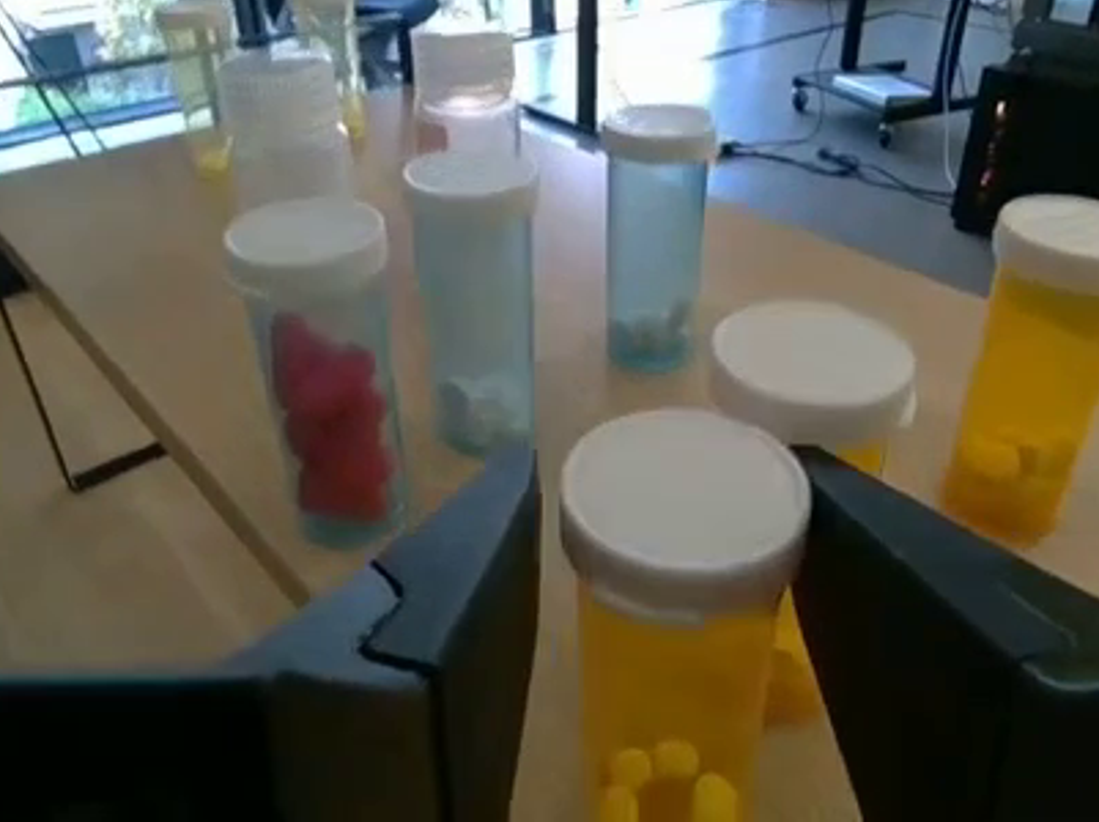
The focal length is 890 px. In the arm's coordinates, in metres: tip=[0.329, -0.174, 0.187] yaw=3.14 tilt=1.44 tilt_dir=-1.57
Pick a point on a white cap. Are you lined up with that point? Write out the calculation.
White cap: pixel (686, 489)
Where the gripper would land, going straight down: (676, 479)
Error right in the image ≈ 0.000 m
Error up in the image ≈ -0.015 m
Image right, in the arm's axes = (cos(yaw), sin(yaw)) = (cos(3.14), sin(3.14)) = (-1.000, 0.002)
Image up, in the arm's axes = (-sin(yaw), cos(yaw)) = (-0.002, -1.000)
Move = error right × image right + error up × image up = 0.000 × (-1.000, 0.002) + (-0.015) × (-0.002, -1.000) = (0.000, 0.015) m
New position = tip + move = (0.329, -0.174) + (0.000, 0.015) = (0.329, -0.159) m
Length of the move = √(0.000² + 0.015²) = 0.015 m
Lined up (within 0.02 m)? 0.015 < 0.02, so yes
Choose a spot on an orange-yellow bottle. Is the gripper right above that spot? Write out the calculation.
Orange-yellow bottle: pixel (1081, 250)
Where the gripper would land, going straight down: (676, 479)
Error right in the image ≈ 0.069 m
Error up in the image ≈ 0.044 m
Image right, in the arm's axes = (cos(yaw), sin(yaw)) = (cos(3.14), sin(3.14)) = (-1.000, 0.002)
Image up, in the arm's axes = (-sin(yaw), cos(yaw)) = (-0.002, -1.000)
Move = error right × image right + error up × image up = 0.069 × (-1.000, 0.002) + 0.044 × (-0.002, -1.000) = (-0.069, -0.044) m
New position = tip + move = (0.329, -0.174) + (-0.069, -0.044) = (0.260, -0.218) m
Length of the move = √((-0.069)² + (-0.044)²) = 0.082 m
Lined up (within 0.02 m)? 0.082 ≥ 0.02, so no
